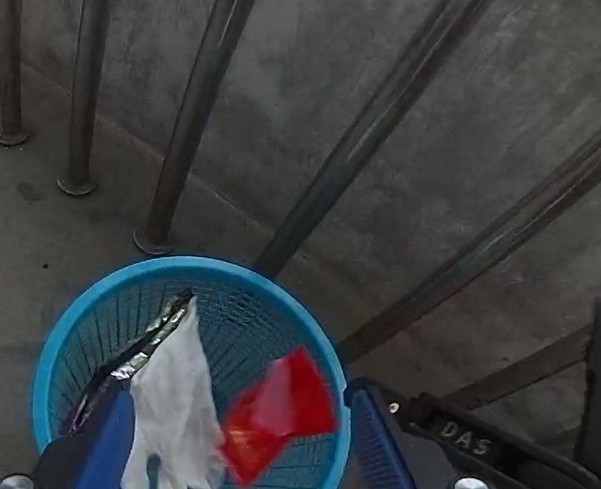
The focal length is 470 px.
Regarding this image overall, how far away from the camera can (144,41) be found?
0.563m

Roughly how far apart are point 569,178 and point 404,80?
156 mm

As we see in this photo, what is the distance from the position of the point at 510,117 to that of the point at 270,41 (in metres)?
0.275

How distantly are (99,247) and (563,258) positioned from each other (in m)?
0.620

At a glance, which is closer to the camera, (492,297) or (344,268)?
(492,297)

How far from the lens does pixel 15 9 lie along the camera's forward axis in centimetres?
46.7

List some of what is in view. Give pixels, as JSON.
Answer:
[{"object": "blue mesh basket", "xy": [76, 321]}, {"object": "white glove", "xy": [176, 405]}, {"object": "red wrapper", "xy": [283, 409]}, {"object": "silver foil packet", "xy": [127, 370]}]

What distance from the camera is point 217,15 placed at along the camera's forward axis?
0.364 metres

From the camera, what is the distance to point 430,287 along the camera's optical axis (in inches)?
18.90

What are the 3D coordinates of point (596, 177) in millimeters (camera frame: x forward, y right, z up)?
(325, 241, 57)

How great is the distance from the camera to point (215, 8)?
361 mm

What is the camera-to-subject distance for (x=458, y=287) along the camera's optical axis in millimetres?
460

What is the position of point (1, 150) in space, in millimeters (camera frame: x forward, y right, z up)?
(623, -462, 159)

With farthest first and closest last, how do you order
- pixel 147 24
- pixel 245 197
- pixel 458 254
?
pixel 245 197, pixel 147 24, pixel 458 254

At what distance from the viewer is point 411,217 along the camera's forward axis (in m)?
0.595

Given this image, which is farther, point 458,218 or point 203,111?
point 458,218

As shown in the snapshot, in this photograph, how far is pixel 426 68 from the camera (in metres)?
0.338

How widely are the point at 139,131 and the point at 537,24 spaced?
565 mm
